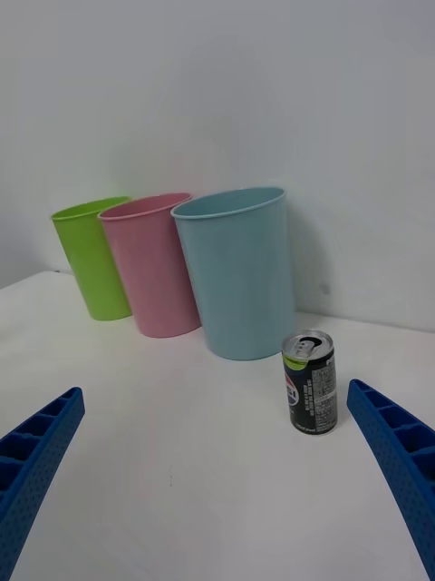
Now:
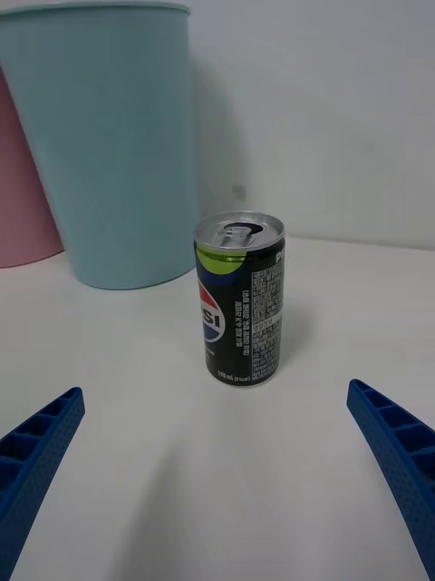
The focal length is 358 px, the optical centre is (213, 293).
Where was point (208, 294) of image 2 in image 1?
[289, 379]
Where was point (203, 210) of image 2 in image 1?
[299, 299]
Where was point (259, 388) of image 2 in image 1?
[321, 436]
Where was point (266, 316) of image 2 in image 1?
[323, 394]
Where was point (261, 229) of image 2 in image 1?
[320, 342]
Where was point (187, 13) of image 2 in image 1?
[285, 198]
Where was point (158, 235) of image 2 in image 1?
[264, 327]
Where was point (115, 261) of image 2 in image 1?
[236, 343]
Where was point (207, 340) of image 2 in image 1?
[289, 404]
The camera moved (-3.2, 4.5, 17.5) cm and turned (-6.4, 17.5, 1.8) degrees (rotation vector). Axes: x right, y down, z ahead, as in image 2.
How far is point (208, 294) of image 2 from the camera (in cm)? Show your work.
Match in image 1: (289, 379)
Lens distortion: small
Corrected for the turn = (289, 379) rotated by (6.4, -17.5, -1.8) degrees = (180, 336)
Disparity in y = 336 - 294 = 42 px
Pixels from centre = 336 - 293 = 43 px
Depth = (focal length * move down - pixels from centre * move ahead) / disparity = (358 * 4.5 - 43 * 17.5) / 42 = (1611 - 752.5) / 42 = 858.5 / 42 = 20.4 cm
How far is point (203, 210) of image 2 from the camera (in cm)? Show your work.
Match in image 1: (299, 299)
Lens distortion: small
Corrected for the turn = (299, 299) rotated by (6.4, -17.5, -1.8) degrees = (188, 258)
Disparity in y = 258 - 210 = 48 px
Pixels from centre = 258 - 293 = -35 px
Depth = (focal length * move down - pixels from centre * move ahead) / disparity = (358 * 4.5 - (-35) * 17.5) / 48 = (1611 - (-612.5)) / 48 = 2223.5 / 48 = 46.3 cm
